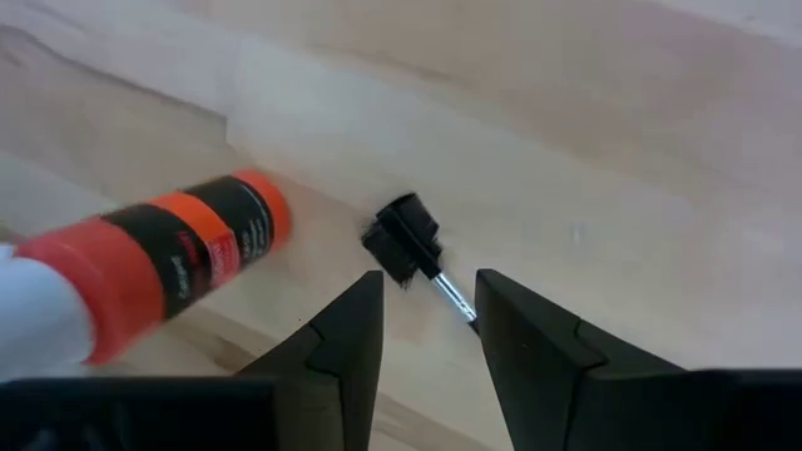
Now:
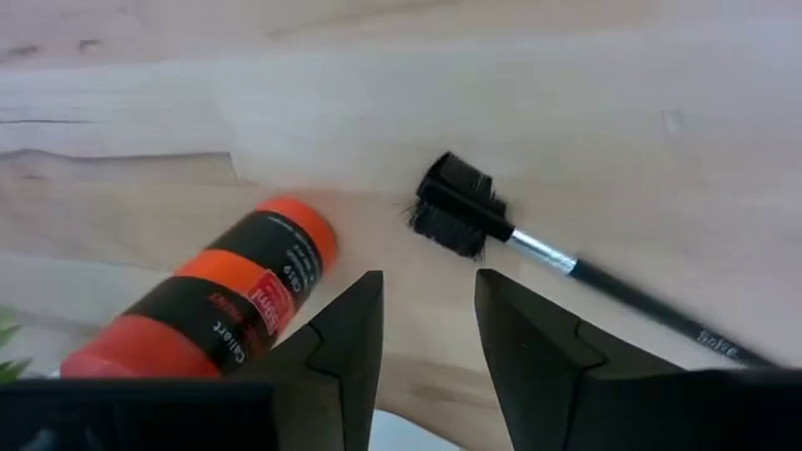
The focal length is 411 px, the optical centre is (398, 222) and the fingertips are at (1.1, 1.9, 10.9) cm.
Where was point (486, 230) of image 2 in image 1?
[419, 264]
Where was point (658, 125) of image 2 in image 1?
[567, 232]
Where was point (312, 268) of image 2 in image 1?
[264, 243]
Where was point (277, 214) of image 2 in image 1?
[250, 186]
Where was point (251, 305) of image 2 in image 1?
[208, 253]
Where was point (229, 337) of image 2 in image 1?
[183, 273]
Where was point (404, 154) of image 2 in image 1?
[374, 180]
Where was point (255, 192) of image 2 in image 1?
[234, 160]
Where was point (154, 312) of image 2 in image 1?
[124, 224]
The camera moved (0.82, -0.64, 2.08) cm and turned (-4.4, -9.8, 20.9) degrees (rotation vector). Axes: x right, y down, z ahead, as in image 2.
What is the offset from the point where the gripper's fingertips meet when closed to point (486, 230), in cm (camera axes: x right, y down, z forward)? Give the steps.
In image 1: (419, 264)
Lens distortion: small
With the camera's turn undone = (419, 264) rotated by (4.4, 9.8, -20.9) degrees = (497, 210)
Shift in y = 210 - 230 = -20 px
Pixels from centre = 210 - 222 = -12 px
Depth = (focal length × move down - pixels from centre × move ahead) / shift = (411 × (-0.64) - (-12) × 2.08) / (-20) = (-263.04 - (-24.96)) / (-20) = -238.08 / (-20) = 11.9 cm
Right of the camera = (x - centre x) × depth / focal length = (486 - 398) × 11.9 / 411 = 2.5 cm
Down from the camera = (y - centre y) × depth / focal length = (230 - 222) × 11.9 / 411 = 0.2 cm
Offset = (right, down, depth) - fingertips = (2.5, 0.2, 11.9) - (1.1, 1.9, 10.9) = (1.4, -1.7, 1.0) cm
Between the fingers? maybe
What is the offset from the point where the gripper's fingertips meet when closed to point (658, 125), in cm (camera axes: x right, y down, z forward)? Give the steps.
In image 1: (567, 232)
Lens distortion: small, but the shift is too small to rely on once the turn is undone
Depth ≈ 9.8 cm
Right of the camera = (x - centre x) × depth / focal length = (658 - 398) × 9.8 / 411 = 6.2 cm
Down from the camera = (y - centre y) × depth / focal length = (125 - 222) × 9.8 / 411 = -2.3 cm
Offset = (right, down, depth) - fingertips = (6.2, -2.3, 9.8) - (1.1, 1.9, 10.9) = (5.1, -4.2, -1.1) cm
Between the fingers? no
